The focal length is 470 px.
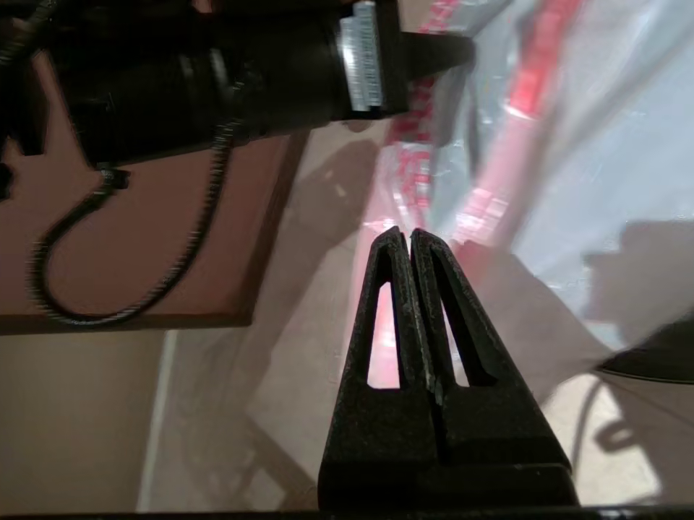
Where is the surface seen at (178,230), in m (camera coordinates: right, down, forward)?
(-0.220, -0.038, 0.631)

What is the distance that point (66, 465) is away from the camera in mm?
890

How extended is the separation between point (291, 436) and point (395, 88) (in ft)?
1.908

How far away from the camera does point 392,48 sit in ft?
0.727

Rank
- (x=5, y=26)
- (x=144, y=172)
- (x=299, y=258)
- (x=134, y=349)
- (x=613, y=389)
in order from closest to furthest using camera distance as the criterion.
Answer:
(x=5, y=26), (x=613, y=389), (x=144, y=172), (x=299, y=258), (x=134, y=349)

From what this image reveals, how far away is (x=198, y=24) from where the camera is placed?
0.694ft

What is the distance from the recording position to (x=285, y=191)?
711mm

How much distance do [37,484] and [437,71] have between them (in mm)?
1002

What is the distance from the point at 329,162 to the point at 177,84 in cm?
47.1

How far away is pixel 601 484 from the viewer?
1.374ft

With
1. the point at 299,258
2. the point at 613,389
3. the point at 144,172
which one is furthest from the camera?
the point at 299,258

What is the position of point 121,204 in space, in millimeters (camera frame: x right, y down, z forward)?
(-265, -65, 567)

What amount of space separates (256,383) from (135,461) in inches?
17.08

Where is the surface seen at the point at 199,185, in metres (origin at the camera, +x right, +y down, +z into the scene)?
(-0.191, -0.098, 0.625)

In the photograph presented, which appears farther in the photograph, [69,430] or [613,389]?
[69,430]

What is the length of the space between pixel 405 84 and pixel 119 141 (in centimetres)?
13.6

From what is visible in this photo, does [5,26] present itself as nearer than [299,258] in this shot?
Yes

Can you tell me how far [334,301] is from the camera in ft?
2.143

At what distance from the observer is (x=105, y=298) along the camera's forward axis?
1.977 feet

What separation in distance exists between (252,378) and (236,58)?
618 mm

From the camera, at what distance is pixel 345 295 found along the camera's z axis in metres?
0.650

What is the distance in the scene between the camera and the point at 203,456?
821mm

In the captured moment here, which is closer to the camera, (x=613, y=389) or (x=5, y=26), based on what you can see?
(x=5, y=26)
